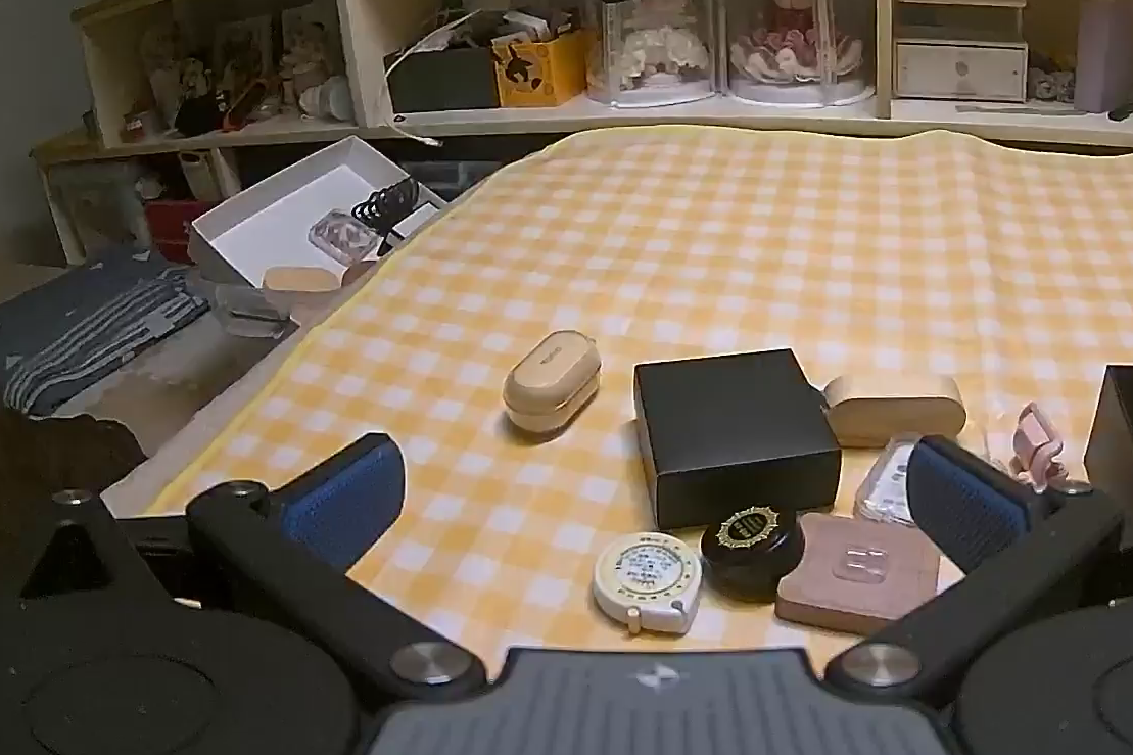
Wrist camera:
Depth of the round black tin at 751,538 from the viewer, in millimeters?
Estimated at 344mm.
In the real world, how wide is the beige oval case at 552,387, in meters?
0.048m, roughly.
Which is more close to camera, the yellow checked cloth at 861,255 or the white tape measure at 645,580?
It looks like the white tape measure is nearer.
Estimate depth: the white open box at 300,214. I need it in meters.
0.878m or so.
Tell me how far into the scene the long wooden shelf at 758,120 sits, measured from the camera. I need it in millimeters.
Somewhere near 865mm.
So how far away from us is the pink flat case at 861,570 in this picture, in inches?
Depth: 13.1in.
